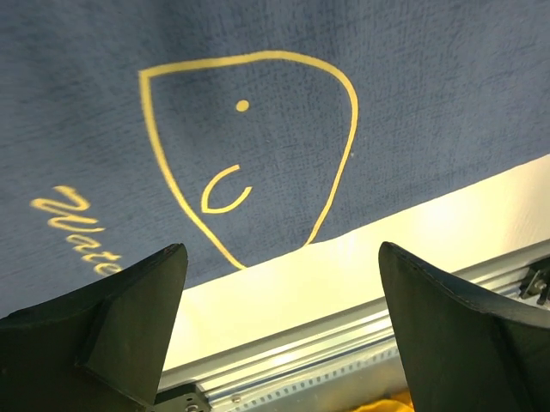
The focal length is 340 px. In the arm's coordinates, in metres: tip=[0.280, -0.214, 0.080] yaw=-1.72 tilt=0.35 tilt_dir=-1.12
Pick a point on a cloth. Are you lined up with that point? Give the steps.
Cloth: at (241, 130)
Going straight down, the gripper lands at: (250, 173)
Offset right in the picture ≈ -0.003 m
Offset up in the picture ≈ 0.029 m
Picture right, in the arm's axes = (cos(yaw), sin(yaw)) = (cos(-1.72), sin(-1.72)) = (-0.149, -0.989)
Picture up, in the arm's axes = (-sin(yaw), cos(yaw)) = (0.989, -0.149)
Move = offset right · picture right + offset up · picture up = -0.003 · (-0.149, -0.989) + 0.029 · (0.989, -0.149) = (0.029, -0.001) m
Target = tip + move = (0.280, -0.214) + (0.029, -0.001) = (0.309, -0.215) m
Distance to move = √(0.029² + (-0.001)²) = 0.029 m
Lined up (within 0.02 m)? 0.029 ≥ 0.02, so no
